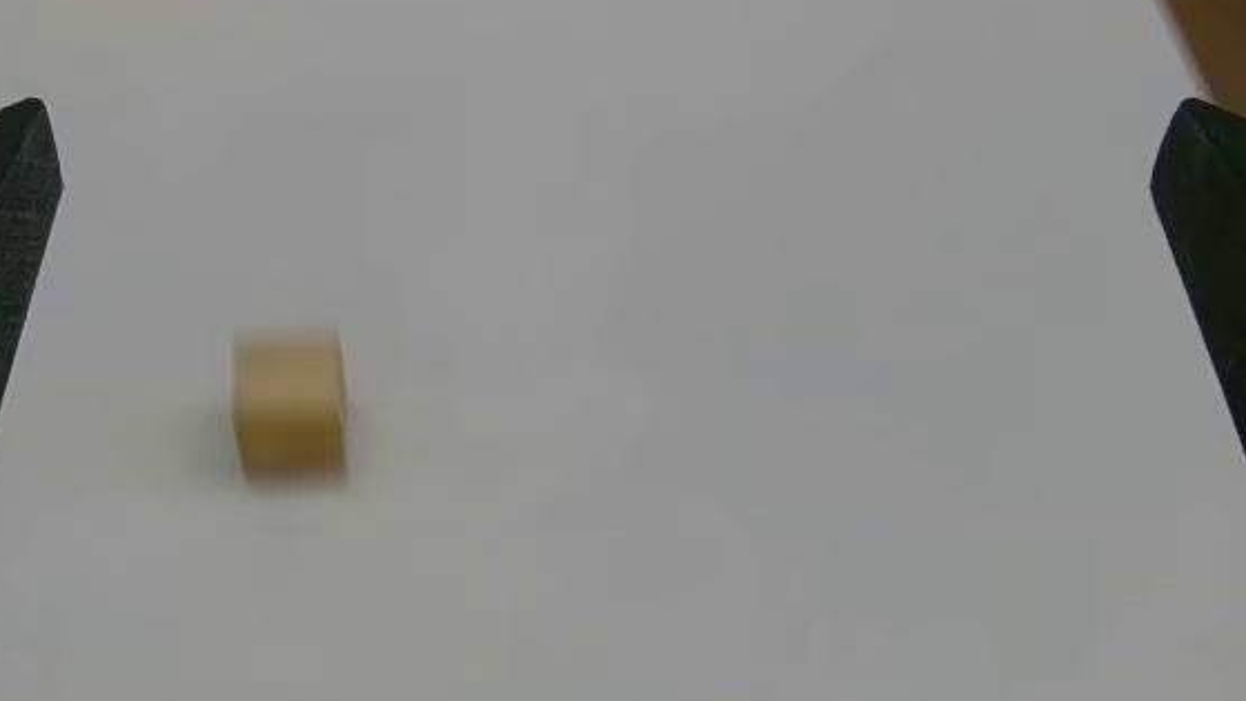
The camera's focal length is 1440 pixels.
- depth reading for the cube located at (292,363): 36 cm
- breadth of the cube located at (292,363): 3 cm
